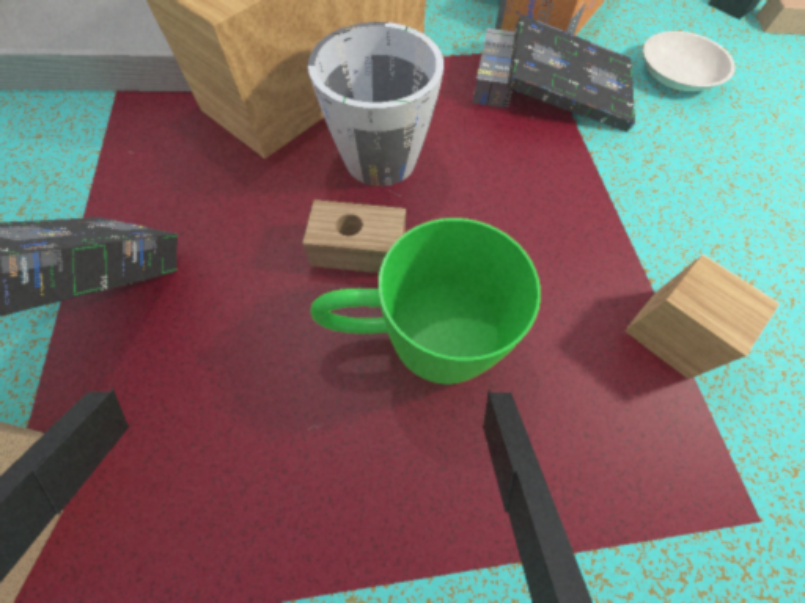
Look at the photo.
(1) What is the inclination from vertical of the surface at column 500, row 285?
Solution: 6°
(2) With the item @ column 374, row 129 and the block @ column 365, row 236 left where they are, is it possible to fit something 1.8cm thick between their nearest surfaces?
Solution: Yes
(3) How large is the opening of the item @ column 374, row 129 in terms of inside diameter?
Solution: 8.1cm
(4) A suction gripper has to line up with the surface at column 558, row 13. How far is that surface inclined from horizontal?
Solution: 90°
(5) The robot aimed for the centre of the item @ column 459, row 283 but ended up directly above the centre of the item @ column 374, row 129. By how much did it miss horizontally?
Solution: 16.6cm
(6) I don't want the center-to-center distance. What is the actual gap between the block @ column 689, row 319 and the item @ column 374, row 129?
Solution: 19.1cm
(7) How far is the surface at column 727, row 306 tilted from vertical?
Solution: 90°
